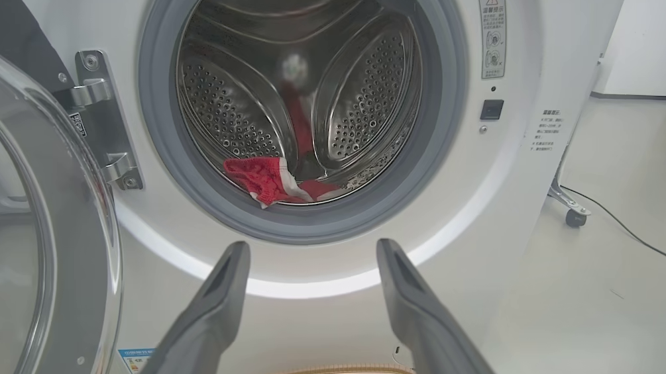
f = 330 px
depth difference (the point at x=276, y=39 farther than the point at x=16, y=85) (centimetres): 44.7
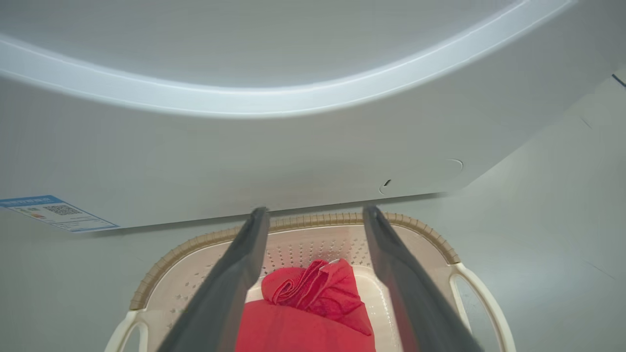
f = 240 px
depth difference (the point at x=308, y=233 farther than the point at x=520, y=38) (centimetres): 8.4
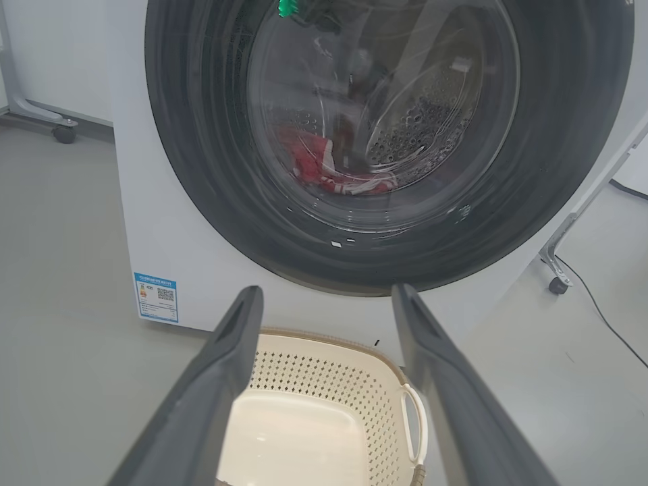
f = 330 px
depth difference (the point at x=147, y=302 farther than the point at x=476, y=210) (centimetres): 14.0
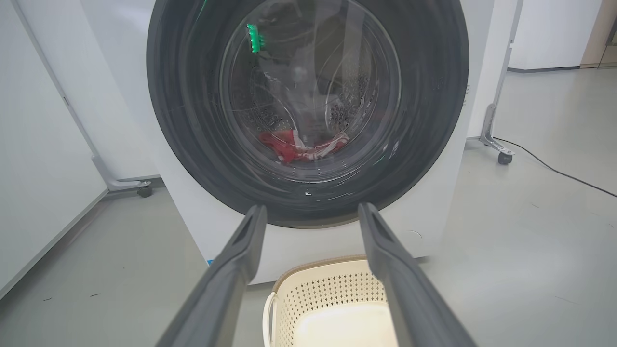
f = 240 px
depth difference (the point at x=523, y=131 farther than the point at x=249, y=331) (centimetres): 71.5
